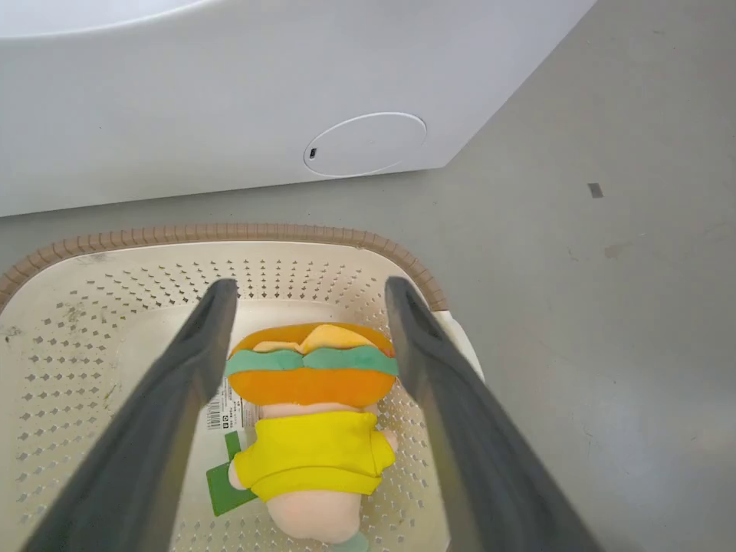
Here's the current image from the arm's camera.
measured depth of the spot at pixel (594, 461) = 16.6 inches
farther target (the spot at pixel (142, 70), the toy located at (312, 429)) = the toy located at (312, 429)
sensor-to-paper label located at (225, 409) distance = 13.5 inches
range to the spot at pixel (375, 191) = 17.2 inches
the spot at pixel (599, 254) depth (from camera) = 19.3 inches
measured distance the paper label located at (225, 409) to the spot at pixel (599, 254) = 18.3 inches
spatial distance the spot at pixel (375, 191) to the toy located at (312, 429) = 10.6 inches
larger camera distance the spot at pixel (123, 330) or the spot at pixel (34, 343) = the spot at pixel (123, 330)
